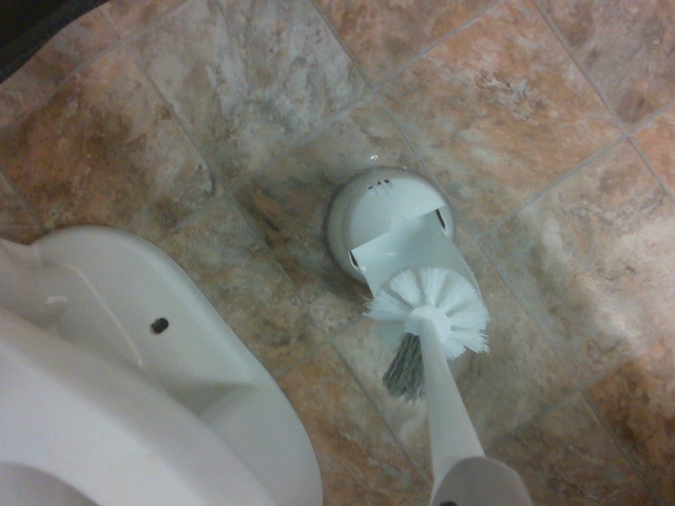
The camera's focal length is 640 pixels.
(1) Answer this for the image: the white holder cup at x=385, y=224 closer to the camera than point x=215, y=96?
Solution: yes
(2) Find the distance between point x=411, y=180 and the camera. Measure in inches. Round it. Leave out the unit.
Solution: 21
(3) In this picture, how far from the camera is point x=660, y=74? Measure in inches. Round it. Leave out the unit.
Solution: 27
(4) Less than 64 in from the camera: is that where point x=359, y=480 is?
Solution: yes
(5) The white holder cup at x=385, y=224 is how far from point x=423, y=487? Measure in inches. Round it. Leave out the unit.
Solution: 13
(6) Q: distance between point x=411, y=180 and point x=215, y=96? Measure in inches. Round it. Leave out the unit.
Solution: 11
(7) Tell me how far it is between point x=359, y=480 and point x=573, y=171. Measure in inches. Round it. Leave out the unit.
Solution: 16
